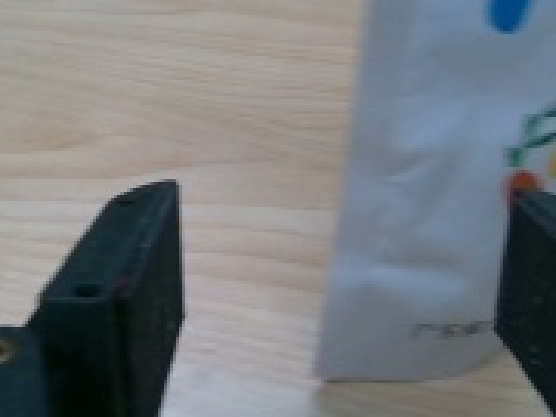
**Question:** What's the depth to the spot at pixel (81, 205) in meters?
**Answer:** Around 0.217 metres.

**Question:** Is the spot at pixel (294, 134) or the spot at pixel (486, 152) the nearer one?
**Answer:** I'd say the spot at pixel (486, 152).

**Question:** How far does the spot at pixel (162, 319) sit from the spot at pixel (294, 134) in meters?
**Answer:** Estimated: 0.159 metres.

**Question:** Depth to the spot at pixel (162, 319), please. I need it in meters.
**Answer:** I'd estimate 0.092 metres.

